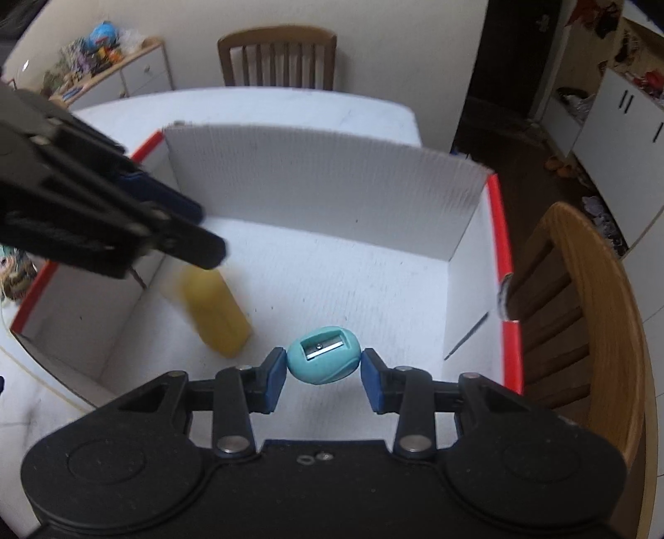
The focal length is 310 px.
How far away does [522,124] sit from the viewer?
203.7 centimetres

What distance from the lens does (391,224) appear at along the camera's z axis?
0.262m

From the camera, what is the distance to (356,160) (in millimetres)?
218

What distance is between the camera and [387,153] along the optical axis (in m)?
0.207

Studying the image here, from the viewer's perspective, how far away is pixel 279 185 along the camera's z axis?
0.839 ft

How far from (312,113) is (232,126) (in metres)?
0.272

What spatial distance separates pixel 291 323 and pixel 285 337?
13mm

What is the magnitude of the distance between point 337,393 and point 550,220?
15.19 inches

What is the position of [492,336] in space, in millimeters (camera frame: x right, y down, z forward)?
(88, 28, 143)

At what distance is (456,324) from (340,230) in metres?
0.134

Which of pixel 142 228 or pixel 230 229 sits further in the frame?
pixel 230 229

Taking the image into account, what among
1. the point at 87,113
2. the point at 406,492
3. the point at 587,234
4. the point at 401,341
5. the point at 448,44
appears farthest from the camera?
the point at 448,44

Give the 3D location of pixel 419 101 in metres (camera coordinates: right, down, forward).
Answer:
(0.385, -0.744, 1.064)

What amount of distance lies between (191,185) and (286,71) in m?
1.027

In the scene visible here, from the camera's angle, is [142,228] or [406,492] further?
[142,228]

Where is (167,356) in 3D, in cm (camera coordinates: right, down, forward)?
(-12.7, 5.9, 22.2)

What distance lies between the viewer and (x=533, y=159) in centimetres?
179.7

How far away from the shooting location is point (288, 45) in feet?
2.971

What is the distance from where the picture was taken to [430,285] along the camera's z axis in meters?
0.264

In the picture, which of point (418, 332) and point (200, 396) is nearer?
point (200, 396)

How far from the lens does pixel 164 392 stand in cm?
8.0

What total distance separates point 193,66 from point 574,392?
160.2cm

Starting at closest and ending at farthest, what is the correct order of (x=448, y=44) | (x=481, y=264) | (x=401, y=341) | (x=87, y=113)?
(x=481, y=264), (x=401, y=341), (x=87, y=113), (x=448, y=44)
